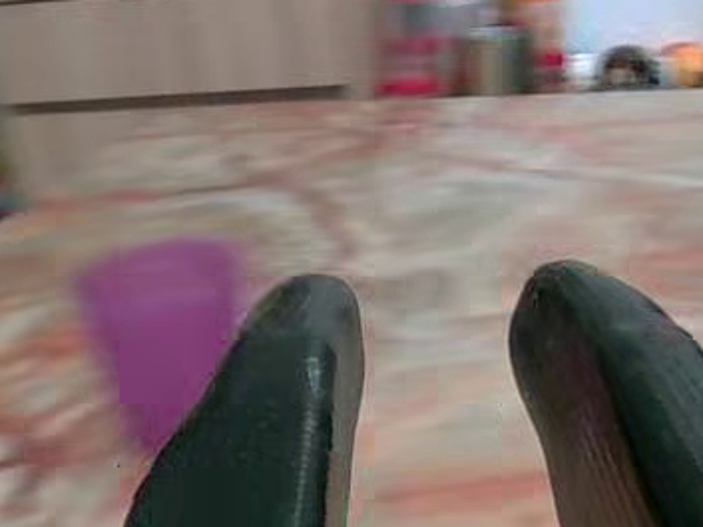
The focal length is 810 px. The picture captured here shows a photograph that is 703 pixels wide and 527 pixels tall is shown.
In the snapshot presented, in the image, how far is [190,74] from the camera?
1.08 metres

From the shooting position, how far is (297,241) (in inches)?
21.79

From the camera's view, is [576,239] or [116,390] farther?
[576,239]

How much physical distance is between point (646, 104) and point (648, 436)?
0.91 metres

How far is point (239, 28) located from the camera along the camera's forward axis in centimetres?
104.4

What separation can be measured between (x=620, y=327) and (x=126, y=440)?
0.31m

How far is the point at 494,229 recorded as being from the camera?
544 millimetres

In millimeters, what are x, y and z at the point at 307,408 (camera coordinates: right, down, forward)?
(-4, 12, 68)

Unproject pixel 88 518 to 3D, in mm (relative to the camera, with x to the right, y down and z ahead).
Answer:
(-98, 96, 309)

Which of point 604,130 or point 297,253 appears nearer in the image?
point 297,253

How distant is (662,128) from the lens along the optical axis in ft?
2.69

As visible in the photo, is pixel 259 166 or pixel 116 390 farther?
pixel 259 166

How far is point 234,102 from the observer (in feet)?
3.59

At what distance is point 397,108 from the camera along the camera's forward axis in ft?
3.00

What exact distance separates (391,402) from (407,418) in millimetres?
15

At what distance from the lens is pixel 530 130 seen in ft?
2.73

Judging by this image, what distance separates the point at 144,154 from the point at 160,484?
82.5 centimetres

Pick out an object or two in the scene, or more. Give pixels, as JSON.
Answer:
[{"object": "cup", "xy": [160, 303]}]
